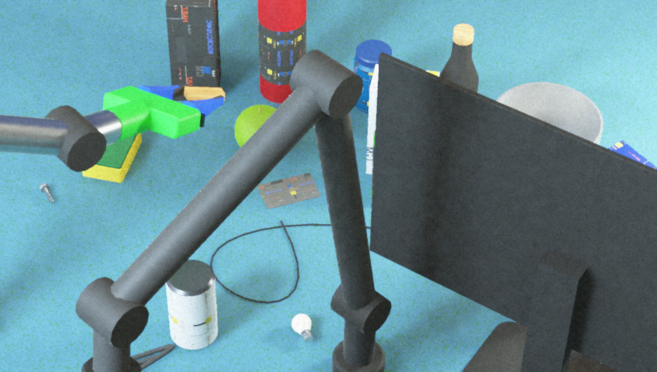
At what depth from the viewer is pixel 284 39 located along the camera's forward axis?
2416 mm

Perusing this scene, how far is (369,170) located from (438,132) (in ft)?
1.640

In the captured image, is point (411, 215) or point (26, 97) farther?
point (26, 97)

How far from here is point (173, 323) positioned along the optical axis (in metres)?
2.119

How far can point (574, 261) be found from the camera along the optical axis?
1.896 m

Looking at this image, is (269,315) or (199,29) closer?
(269,315)

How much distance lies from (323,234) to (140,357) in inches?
13.68

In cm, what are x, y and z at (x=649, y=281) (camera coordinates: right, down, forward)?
(38.4, 11.4, 184.6)

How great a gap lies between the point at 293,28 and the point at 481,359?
617 millimetres

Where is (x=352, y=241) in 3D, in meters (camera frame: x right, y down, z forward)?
(0.030, 0.067, 1.880)

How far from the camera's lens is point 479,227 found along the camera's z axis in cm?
196.2

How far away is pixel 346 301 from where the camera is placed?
199.8cm

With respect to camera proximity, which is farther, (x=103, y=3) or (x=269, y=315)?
(x=103, y=3)

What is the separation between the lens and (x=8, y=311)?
2193 millimetres

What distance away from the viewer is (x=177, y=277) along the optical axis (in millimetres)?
2079

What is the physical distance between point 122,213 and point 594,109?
73.8 centimetres

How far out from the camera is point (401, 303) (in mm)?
2213
